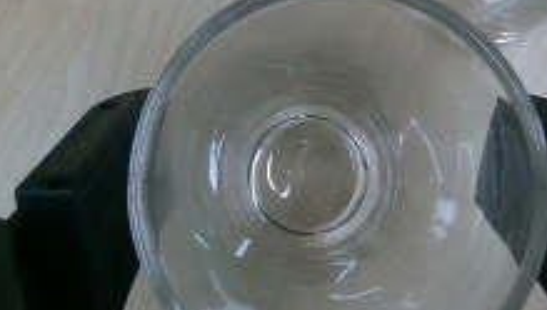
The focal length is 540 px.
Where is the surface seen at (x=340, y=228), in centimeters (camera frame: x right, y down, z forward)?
(2.2, 2.4, 17.9)

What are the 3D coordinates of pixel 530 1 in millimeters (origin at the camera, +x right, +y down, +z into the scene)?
(74, -44, 152)

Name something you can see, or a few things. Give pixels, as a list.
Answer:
- glass [335,186]

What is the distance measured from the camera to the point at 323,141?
0.585 ft

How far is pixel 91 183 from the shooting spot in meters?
0.075

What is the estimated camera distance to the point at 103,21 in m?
0.214

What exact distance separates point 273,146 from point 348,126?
0.026 metres

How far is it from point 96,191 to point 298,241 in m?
0.111

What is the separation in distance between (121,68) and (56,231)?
150 mm

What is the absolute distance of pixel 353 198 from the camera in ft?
0.587

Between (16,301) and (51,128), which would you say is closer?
(16,301)

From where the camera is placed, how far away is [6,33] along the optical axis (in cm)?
21.6

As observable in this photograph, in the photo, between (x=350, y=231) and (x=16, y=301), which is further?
(x=350, y=231)

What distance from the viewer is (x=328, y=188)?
18.0cm

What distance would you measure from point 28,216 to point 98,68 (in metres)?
0.152

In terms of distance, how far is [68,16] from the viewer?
0.215 metres

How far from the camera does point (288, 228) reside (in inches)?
7.16
